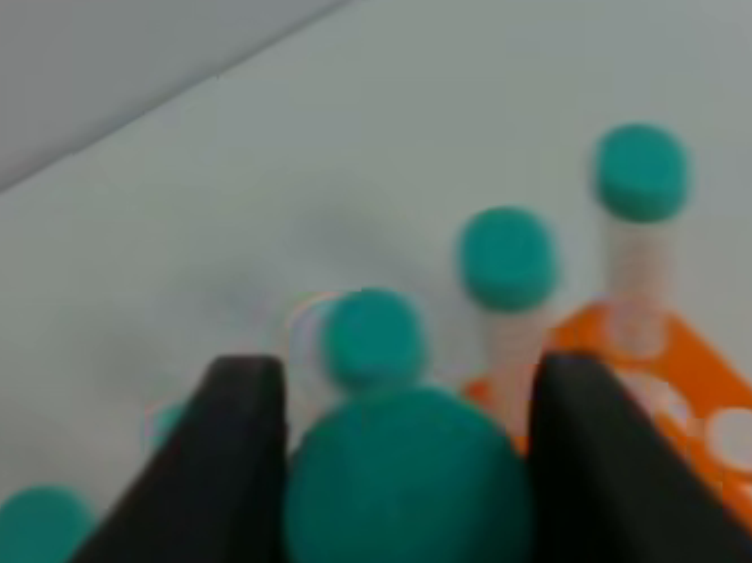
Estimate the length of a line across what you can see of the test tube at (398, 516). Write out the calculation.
Actual span ≈ 2.0 cm
Endpoints: (285, 516), (531, 516)
Span in pixels = 531 - 285 = 246 px
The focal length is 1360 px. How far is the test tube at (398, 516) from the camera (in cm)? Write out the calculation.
Depth = focal length * actual span / span in pixels = 1360 * 2.0 / 246 = 11.1 cm
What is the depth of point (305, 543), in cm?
10.8
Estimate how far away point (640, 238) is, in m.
0.285
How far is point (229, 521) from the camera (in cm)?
9.2
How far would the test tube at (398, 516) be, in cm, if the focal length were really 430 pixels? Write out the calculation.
Depth = focal length * actual span / span in pixels = 430 * 2.0 / 246 = 3.5 cm
